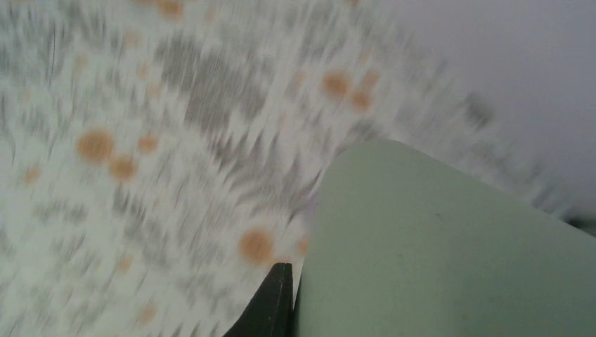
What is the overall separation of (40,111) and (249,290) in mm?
309

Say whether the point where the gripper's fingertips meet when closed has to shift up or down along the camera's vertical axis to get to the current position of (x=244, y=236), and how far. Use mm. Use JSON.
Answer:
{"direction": "down", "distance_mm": 42}

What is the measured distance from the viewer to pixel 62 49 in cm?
35.5

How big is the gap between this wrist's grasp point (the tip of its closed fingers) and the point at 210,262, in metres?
0.272

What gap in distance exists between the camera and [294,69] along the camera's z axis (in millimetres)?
410

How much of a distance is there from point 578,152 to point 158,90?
0.554 m

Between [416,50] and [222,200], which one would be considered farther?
[416,50]

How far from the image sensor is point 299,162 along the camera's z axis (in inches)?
15.11

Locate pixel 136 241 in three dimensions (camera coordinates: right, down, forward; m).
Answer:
(-0.178, 0.077, 0.328)

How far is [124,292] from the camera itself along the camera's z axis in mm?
315

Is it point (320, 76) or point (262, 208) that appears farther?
point (320, 76)

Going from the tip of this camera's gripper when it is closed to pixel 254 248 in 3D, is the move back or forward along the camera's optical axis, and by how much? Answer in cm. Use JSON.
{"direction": "forward", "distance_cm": 25.5}

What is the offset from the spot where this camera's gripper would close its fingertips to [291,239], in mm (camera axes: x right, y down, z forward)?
(-11, 48, 266)

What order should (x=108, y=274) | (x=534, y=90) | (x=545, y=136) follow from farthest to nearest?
(x=545, y=136) > (x=534, y=90) > (x=108, y=274)

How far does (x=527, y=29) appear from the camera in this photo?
34.7cm

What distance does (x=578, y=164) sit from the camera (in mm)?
412

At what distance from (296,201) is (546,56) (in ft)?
1.123

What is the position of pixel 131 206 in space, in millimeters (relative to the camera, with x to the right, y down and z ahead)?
(-186, 39, 334)

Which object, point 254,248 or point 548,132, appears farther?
point 548,132

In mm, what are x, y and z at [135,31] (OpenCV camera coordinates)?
(-207, -177, 378)

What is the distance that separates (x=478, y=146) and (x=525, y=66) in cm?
11.8

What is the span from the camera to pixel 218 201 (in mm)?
353

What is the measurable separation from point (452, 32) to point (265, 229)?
36.9 centimetres

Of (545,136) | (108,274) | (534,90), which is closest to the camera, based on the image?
(108,274)

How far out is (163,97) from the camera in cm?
36.7

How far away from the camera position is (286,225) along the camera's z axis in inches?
14.30

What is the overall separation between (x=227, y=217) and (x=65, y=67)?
10.24 inches
